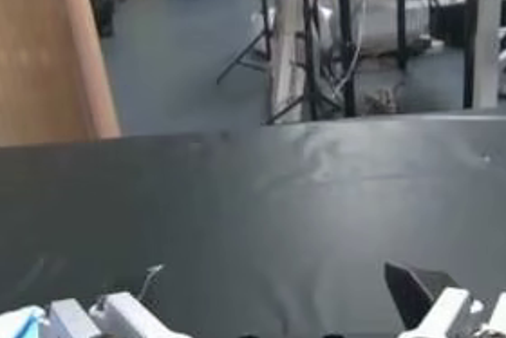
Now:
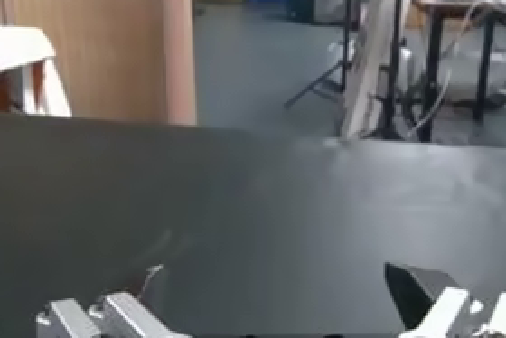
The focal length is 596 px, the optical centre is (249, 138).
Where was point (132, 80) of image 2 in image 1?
[49, 84]
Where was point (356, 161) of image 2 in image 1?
[231, 154]
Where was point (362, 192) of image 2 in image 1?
[233, 186]
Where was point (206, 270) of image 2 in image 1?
[75, 294]
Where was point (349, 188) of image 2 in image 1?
[221, 185]
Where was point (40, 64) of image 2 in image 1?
out of view
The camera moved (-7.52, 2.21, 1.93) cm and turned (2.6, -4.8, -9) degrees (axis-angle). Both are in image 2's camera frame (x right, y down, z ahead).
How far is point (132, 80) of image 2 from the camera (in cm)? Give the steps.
In image 1: (49, 84)
Lens distortion: small
With the camera's turn undone = (49, 84) rotated by (-2.6, 4.8, 9) degrees = (112, 86)
Parallax in x = 112 - 132 = -20 px
Pixels from centre = 112 - 249 = -137 px
Depth = (focal length · move right - pixels from centre · move ahead) / parallax = (596 · (-7.52) - (-137) · 1.93) / (-20) = (-4481.92 - (-264.41)) / (-20) = -4217.51 / (-20) = 210.9 cm
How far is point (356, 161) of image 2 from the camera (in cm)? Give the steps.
In image 1: (231, 154)
Lens distortion: small
With the camera's turn undone = (231, 154) rotated by (-2.6, 4.8, 9) degrees = (276, 182)
Parallax in x = 276 - 356 = -80 px
Pixels from centre = 276 - 249 = 27 px
Depth = (focal length · move right - pixels from centre · move ahead) / parallax = (596 · (-7.52) - 27 · 1.93) / (-80) = (-4481.92 - 52.11) / (-80) = -4534.03 / (-80) = 56.7 cm
